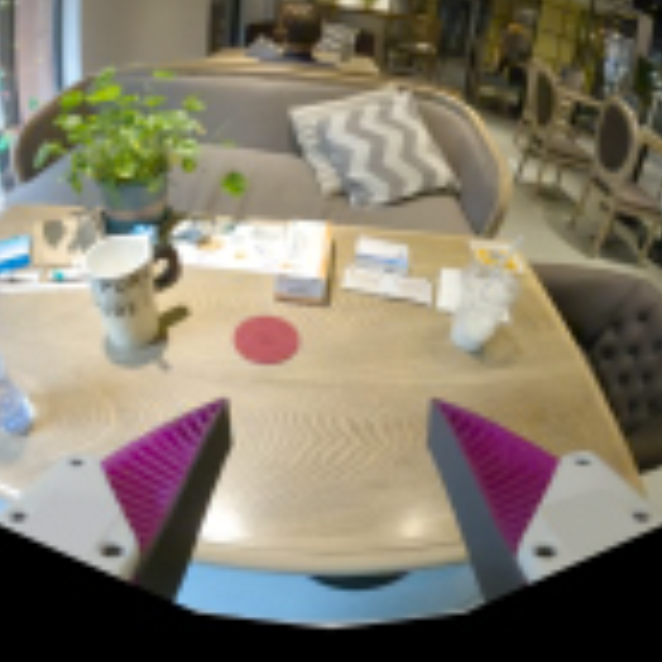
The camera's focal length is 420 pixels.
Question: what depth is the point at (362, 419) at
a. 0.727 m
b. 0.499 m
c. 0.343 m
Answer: b

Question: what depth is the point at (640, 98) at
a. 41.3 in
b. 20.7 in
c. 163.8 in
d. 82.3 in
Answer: c

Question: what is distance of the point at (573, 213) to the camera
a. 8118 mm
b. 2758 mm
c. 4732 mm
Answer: b

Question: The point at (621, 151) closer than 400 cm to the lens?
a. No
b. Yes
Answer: b

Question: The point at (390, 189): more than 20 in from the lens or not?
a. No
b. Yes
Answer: b

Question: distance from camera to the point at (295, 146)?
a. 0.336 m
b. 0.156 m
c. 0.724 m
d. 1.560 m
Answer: d

